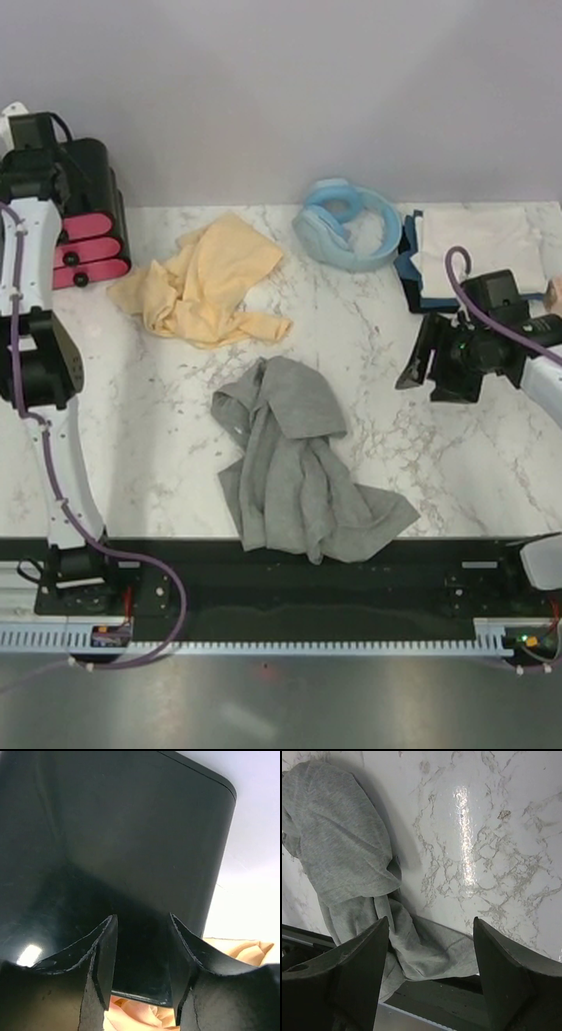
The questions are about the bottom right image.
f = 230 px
In a straight line, how far is the black rail seen at (439, 995) from the fingertips (mm)? Tell me briefly.
Answer:
Measured from the fingertips, the black rail seen at (439, 995) is 299 millimeters away.
